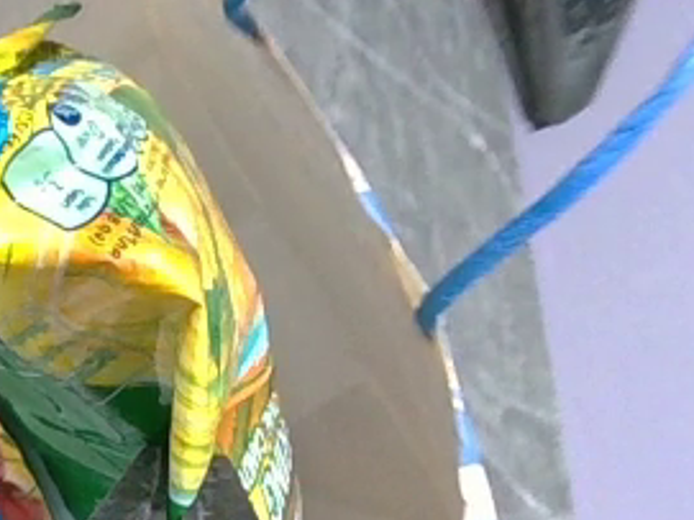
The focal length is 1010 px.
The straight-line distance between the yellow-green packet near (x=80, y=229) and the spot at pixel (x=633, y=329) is 62.1 cm.
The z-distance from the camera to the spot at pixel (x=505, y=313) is 71.7 cm.
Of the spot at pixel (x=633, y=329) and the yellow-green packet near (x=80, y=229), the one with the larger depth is the spot at pixel (x=633, y=329).
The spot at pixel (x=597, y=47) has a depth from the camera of 21.3 cm.
